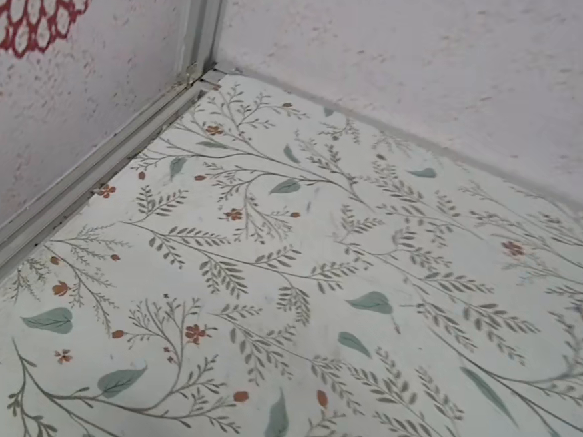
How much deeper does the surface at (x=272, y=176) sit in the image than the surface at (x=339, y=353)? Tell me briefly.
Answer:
10.5cm, approximately.
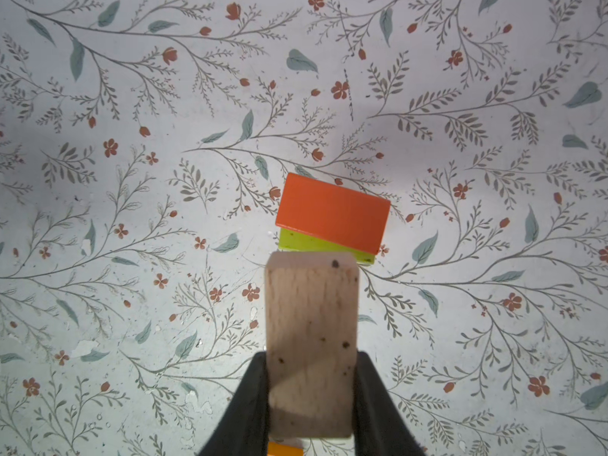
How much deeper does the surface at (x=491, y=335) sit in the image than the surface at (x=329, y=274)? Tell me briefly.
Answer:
15.6cm, approximately.
